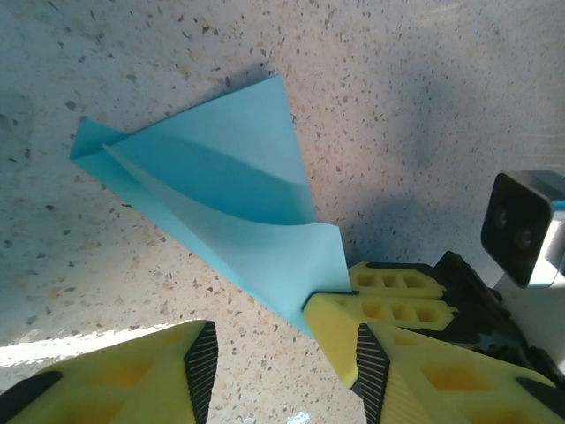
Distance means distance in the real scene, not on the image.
the spot at pixel (25, 355) to the spot at pixel (184, 368) dist: 67 mm
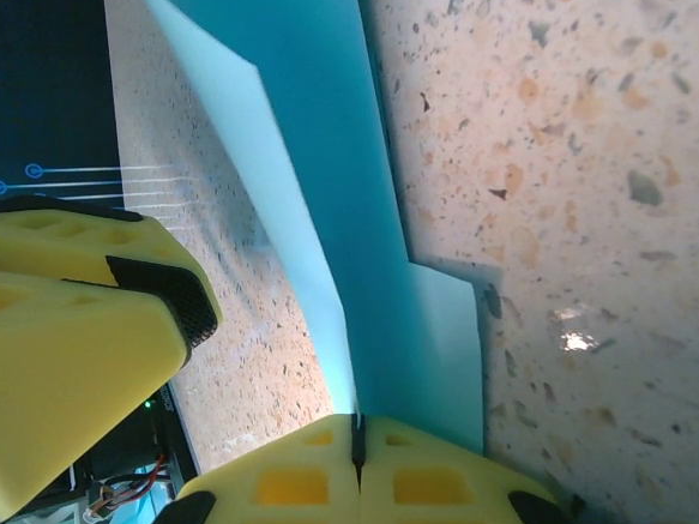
the spot at pixel (4, 223) to the spot at pixel (12, 217) dist: 5 mm
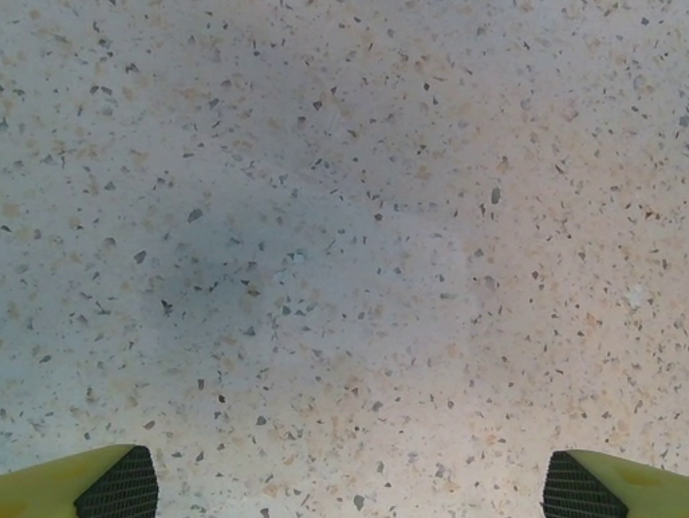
the spot at pixel (338, 39) to the spot at pixel (118, 226) dist: 86 mm
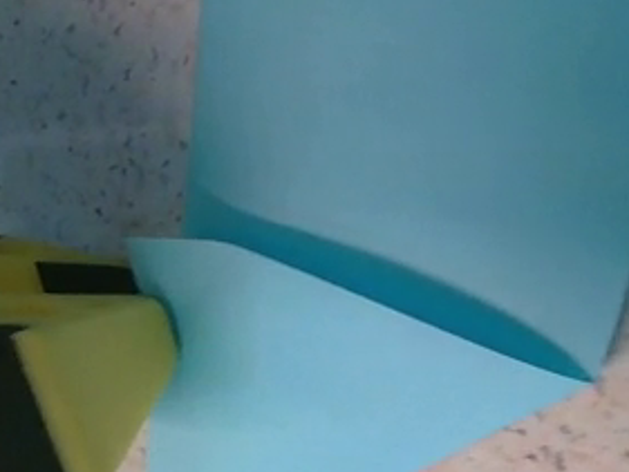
the spot at pixel (359, 392) to the spot at pixel (515, 367) dist: 33 mm
